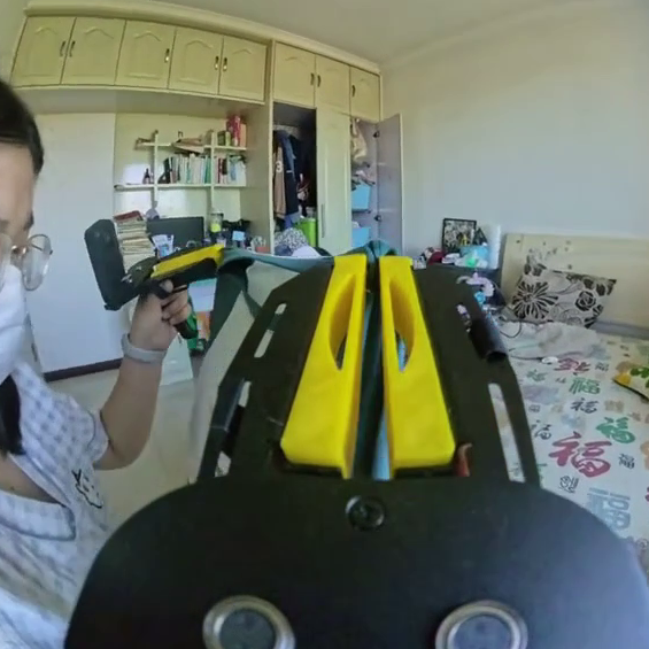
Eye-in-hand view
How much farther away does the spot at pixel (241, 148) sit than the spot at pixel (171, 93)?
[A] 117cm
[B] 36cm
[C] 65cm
[C]
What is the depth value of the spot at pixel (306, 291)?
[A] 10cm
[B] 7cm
[A]
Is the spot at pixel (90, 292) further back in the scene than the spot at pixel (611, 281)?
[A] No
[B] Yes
[B]
